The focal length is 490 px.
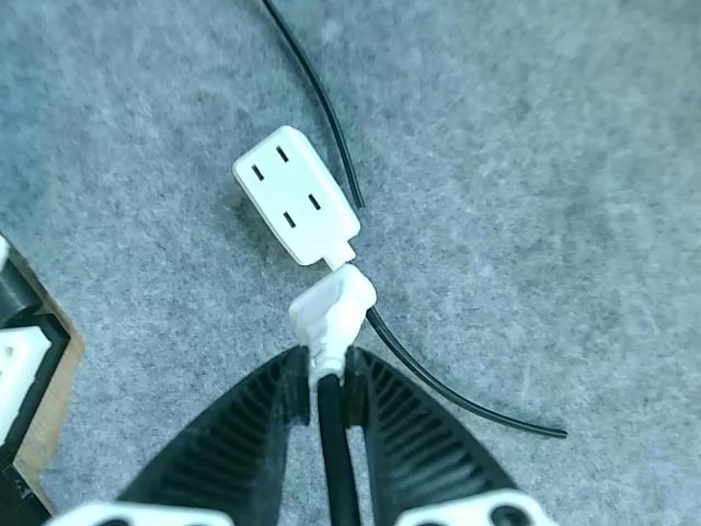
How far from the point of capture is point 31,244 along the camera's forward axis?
201mm

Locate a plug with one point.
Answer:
(334,306)

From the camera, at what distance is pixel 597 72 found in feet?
0.698

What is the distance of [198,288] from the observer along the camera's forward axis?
206mm

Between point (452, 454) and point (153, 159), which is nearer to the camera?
point (452, 454)

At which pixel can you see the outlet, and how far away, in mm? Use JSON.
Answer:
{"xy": [297, 196], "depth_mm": 187}

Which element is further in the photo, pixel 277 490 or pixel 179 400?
pixel 179 400

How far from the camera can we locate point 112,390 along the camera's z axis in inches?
8.09

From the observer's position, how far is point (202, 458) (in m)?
0.087

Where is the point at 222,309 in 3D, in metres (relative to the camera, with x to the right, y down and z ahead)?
(-0.058, 0.019, 0.207)

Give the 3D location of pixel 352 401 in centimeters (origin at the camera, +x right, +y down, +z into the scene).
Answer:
(-0.2, 3.2, 11.6)

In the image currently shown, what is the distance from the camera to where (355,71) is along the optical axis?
0.678 ft

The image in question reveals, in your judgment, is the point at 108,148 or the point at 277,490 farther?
the point at 108,148

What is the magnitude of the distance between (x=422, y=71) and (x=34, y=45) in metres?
0.159

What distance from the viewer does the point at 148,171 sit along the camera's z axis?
204mm

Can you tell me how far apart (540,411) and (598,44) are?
0.160 meters

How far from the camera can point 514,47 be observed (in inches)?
8.27

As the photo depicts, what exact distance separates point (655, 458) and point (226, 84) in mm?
245

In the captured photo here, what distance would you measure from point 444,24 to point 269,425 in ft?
0.593
